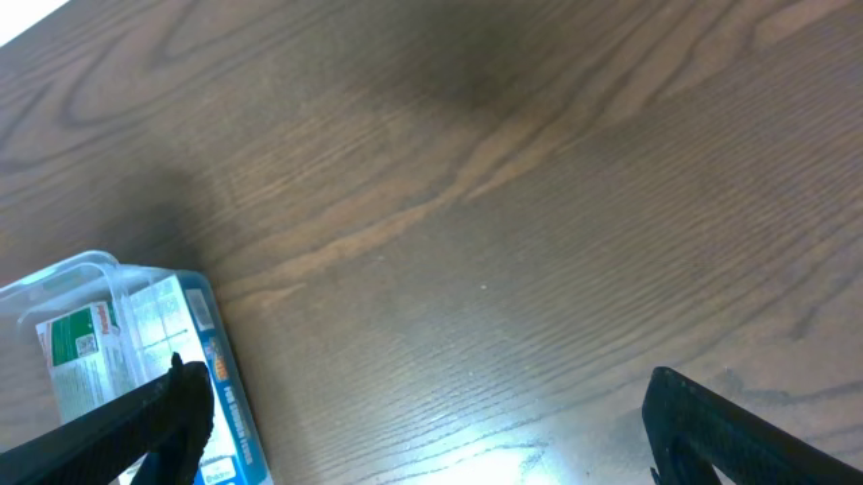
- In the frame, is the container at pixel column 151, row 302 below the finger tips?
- No.
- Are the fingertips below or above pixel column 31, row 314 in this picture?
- The fingertips appear below pixel column 31, row 314 in the picture.
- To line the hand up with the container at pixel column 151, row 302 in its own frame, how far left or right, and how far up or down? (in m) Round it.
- It's 0.21 m to the left and 0.10 m down.
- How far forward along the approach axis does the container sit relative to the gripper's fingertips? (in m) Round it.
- Approx. 0.20 m.
